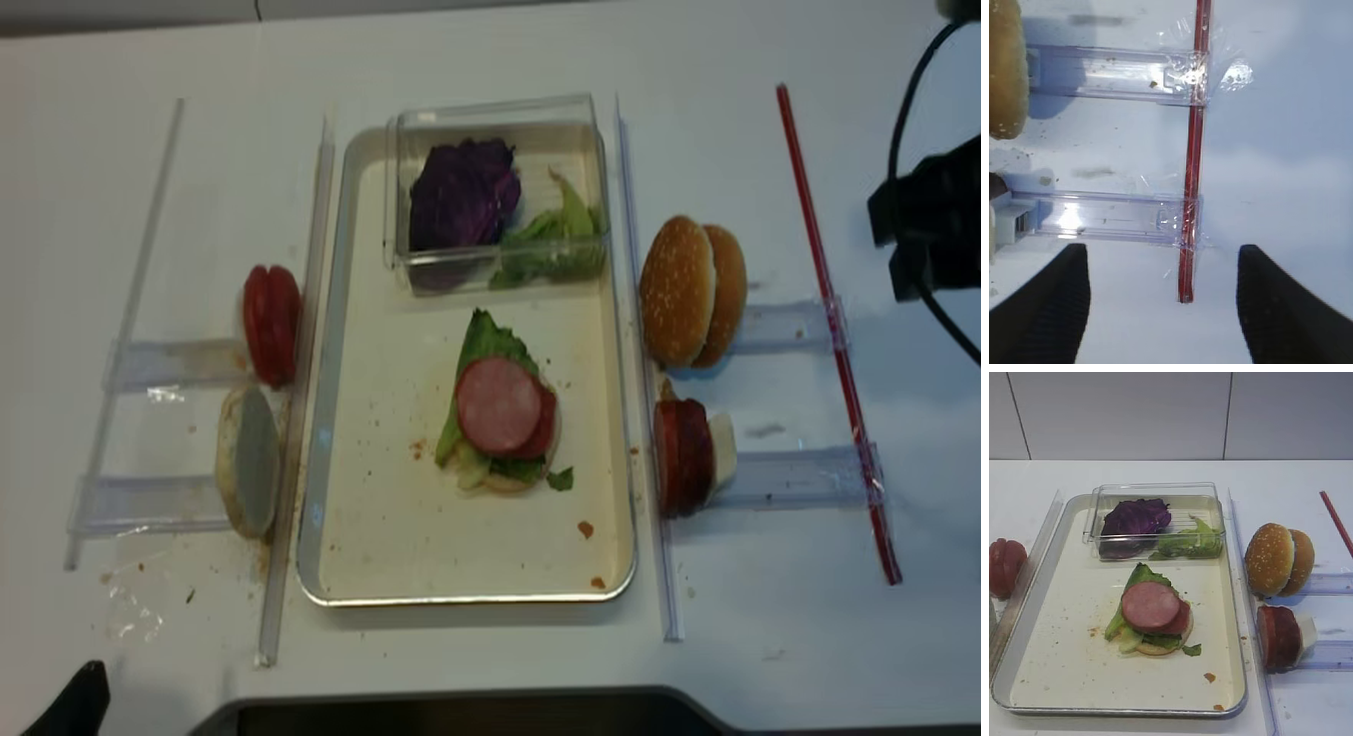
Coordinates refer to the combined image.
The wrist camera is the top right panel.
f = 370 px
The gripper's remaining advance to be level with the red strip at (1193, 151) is 165mm.
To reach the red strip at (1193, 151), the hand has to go right.
